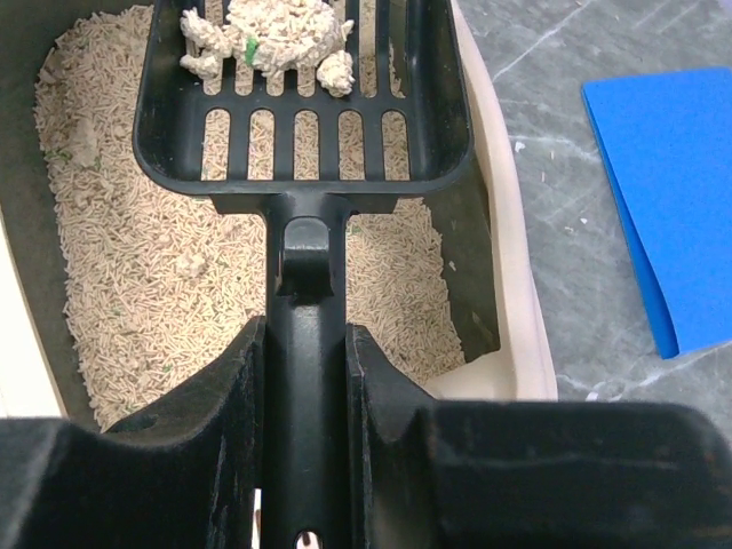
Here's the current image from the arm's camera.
Input: Which is the closer of the two, the spot at pixel (120, 490) or the spot at pixel (205, 256)?
Output: The spot at pixel (120, 490)
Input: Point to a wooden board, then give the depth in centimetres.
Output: Not in frame
Input: Point to the black slotted scoop.
Output: (288, 197)
Input: please estimate depth for the spot at pixel (181, 395)
I need it in centimetres.
Output: 9.1cm
